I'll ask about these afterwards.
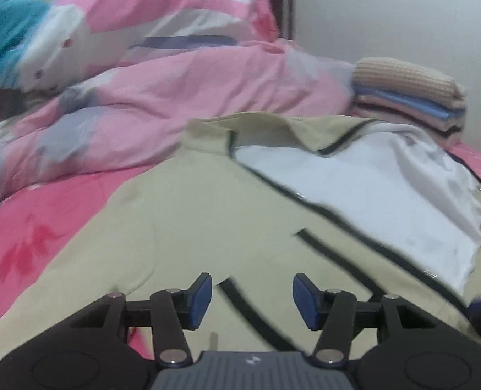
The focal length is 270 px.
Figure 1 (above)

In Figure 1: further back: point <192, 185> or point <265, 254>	point <192, 185>
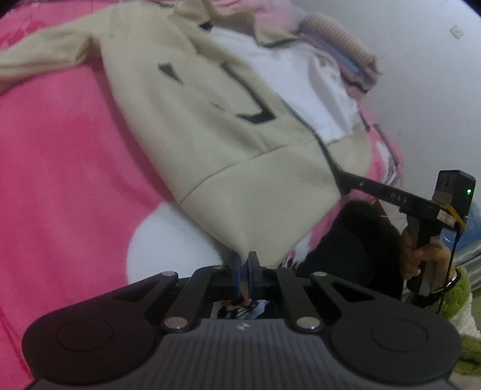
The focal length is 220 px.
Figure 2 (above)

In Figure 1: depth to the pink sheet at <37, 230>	32.9 cm
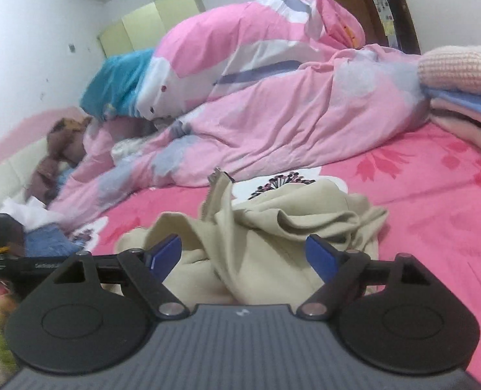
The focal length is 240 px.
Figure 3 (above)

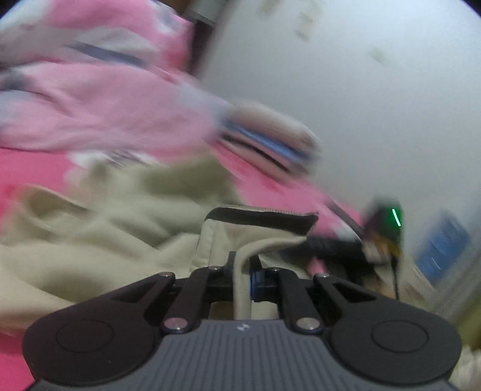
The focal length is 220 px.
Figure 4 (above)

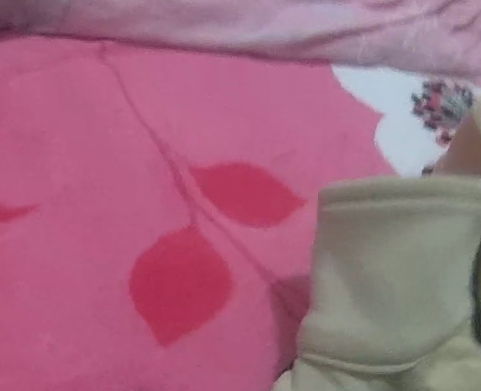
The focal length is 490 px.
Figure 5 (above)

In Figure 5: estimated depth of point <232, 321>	18.5 cm
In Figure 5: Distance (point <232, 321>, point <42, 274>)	7.9 cm
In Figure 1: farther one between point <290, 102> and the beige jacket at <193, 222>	point <290, 102>
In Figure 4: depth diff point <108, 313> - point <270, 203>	-47.1 cm
